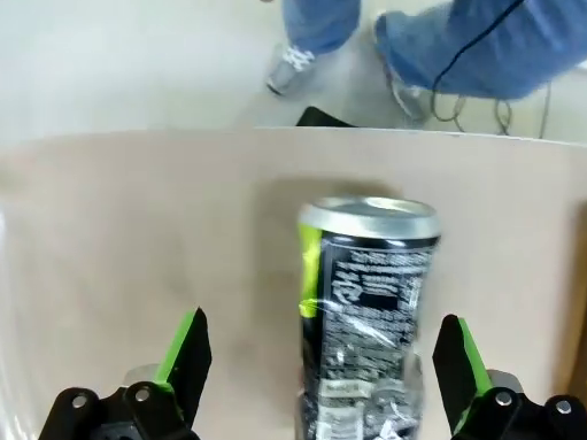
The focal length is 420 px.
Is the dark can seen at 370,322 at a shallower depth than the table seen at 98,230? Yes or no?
yes
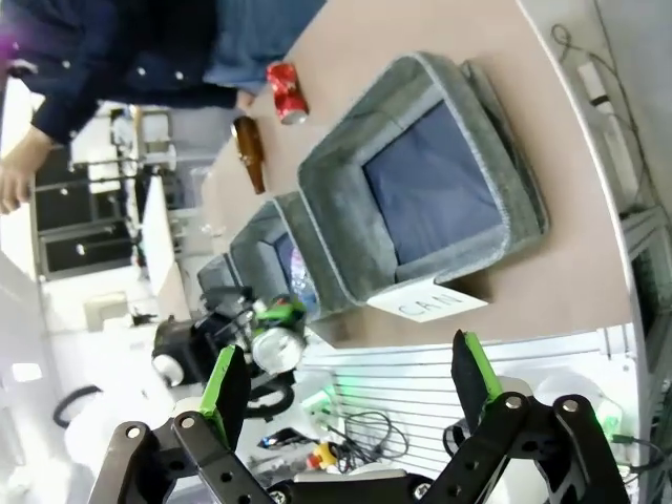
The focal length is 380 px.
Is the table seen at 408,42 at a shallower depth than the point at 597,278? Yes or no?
no
